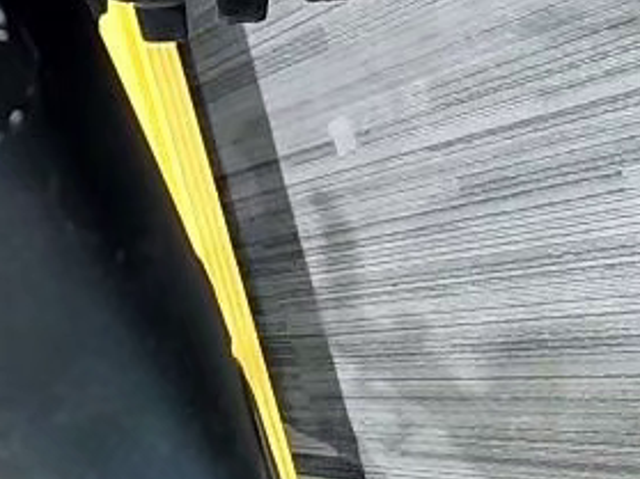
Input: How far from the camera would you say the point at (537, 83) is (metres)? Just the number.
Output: 0.670
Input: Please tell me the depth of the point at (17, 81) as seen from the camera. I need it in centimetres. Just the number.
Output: 5.6
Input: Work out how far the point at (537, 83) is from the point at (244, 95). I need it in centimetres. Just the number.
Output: 33.2
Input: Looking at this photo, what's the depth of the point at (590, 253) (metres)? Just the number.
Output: 0.687
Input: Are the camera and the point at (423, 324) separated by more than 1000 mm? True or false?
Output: False.
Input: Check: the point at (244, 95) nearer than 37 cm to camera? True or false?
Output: False.
